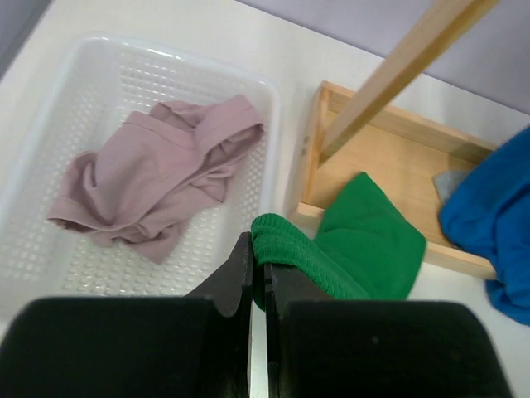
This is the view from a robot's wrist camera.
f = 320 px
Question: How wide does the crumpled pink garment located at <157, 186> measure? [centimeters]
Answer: Approx. 14.8 centimeters.

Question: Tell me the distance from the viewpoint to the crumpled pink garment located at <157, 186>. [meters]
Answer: Approx. 0.393 meters.

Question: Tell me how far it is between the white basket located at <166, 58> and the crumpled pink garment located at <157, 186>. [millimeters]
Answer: Approx. 165 millimeters.

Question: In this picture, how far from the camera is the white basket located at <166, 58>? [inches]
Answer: Approx. 16.1 inches.

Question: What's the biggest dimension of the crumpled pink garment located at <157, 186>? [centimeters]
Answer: Approx. 25.2 centimeters.

